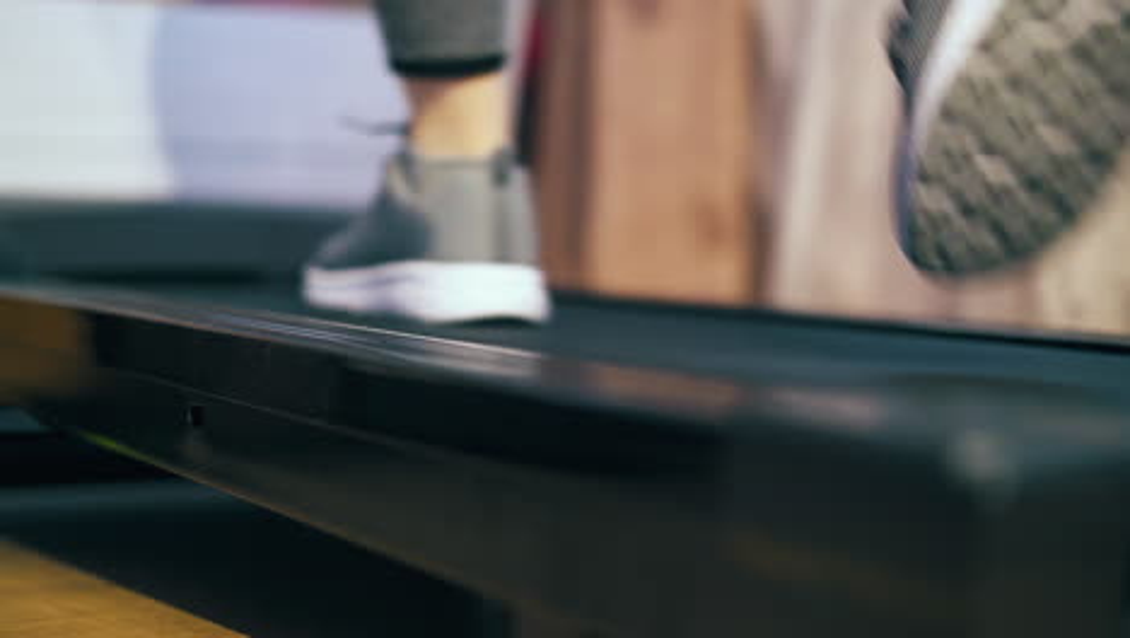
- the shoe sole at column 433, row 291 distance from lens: 6.7 ft
